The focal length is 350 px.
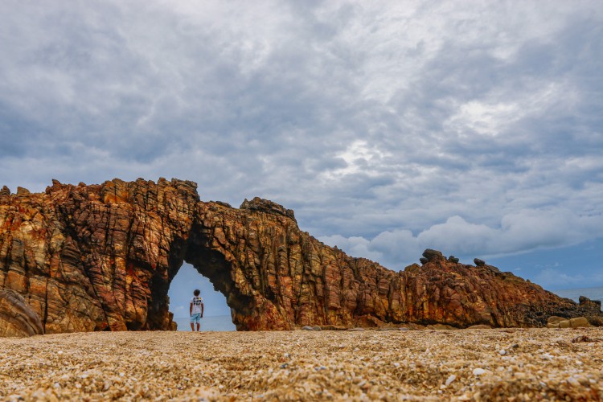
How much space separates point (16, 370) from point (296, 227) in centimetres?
4299

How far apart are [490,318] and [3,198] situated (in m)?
57.1

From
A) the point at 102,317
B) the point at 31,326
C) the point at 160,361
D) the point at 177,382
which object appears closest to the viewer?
the point at 177,382

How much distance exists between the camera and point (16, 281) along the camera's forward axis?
3059cm

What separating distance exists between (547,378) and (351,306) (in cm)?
4042

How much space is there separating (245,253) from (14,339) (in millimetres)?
27889

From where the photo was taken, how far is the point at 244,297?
46.0 m

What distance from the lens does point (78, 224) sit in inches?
1454

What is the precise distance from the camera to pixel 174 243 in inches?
1715

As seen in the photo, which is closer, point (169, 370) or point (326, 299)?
point (169, 370)

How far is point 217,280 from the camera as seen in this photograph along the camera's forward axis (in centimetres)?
5084

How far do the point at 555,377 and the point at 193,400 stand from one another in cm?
697

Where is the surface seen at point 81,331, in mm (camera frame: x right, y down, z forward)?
(-19106, 11352, 30516)

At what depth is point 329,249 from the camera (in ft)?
170

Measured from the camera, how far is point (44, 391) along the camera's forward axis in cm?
787

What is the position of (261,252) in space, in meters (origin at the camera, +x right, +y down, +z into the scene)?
(-5.40, 7.04, 47.69)

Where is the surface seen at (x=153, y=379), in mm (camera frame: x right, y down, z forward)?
(-4026, 4833, 9531)

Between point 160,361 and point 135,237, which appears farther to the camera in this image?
point 135,237

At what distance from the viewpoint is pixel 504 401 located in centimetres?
624

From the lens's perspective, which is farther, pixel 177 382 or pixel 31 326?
pixel 31 326

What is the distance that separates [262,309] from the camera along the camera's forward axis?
42.1 m

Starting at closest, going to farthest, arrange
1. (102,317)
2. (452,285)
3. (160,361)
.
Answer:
(160,361) < (102,317) < (452,285)

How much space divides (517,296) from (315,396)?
179 ft
